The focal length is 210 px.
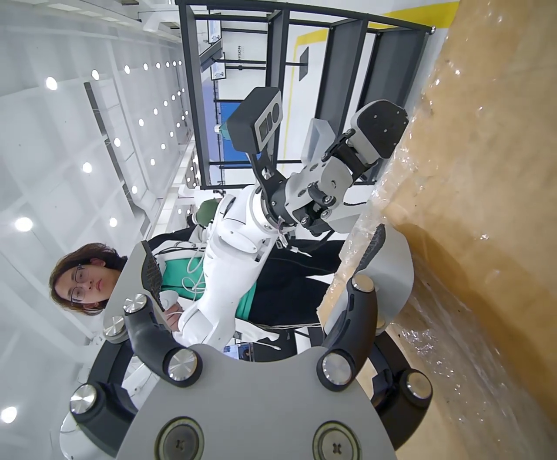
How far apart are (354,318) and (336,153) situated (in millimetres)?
191

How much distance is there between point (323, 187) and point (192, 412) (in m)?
0.19

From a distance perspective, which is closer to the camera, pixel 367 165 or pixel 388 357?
pixel 388 357

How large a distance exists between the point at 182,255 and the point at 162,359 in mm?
918

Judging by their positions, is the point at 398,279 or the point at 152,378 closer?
the point at 398,279

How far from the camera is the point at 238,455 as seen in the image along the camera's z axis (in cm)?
4.5

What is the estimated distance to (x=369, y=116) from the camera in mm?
196

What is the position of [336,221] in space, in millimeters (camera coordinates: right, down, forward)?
(66, -3, 198)

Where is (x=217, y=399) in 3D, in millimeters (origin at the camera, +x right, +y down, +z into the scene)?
(-13, 46, 53)

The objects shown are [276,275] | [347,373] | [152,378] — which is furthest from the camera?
[276,275]

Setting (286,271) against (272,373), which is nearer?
(272,373)

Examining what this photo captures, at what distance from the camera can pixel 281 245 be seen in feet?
2.94

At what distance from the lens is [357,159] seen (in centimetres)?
21.9

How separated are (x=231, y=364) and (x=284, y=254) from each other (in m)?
0.82

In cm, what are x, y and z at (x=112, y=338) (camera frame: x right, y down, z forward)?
(-5.8, 4.3, 7.8)

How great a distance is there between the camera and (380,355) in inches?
3.01

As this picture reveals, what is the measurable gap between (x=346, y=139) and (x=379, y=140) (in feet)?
0.11

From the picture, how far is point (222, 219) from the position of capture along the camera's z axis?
0.34m

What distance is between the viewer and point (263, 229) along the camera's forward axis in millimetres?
289

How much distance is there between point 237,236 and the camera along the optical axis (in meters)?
0.32

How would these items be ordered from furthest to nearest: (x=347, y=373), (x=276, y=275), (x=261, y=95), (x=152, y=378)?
1. (x=276, y=275)
2. (x=152, y=378)
3. (x=261, y=95)
4. (x=347, y=373)

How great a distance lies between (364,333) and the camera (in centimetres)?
6.3
